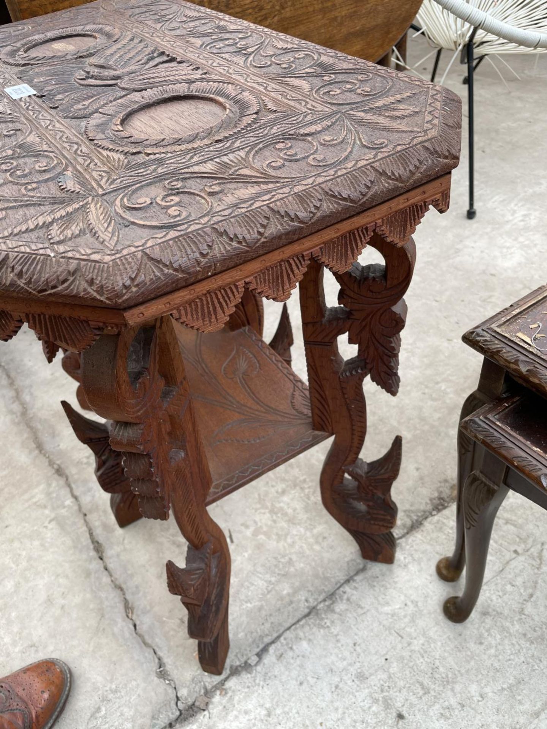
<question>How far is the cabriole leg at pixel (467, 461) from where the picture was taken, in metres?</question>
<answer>1.387 metres.</answer>
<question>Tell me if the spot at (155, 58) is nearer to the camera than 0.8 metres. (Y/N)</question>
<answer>N.</answer>
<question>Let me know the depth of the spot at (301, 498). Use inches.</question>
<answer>74.7 inches.</answer>
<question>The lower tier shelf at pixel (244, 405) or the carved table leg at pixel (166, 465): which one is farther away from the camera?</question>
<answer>The lower tier shelf.</answer>
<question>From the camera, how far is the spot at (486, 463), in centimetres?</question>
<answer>130.7 centimetres.</answer>
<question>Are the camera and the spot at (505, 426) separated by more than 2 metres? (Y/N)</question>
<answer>N.</answer>
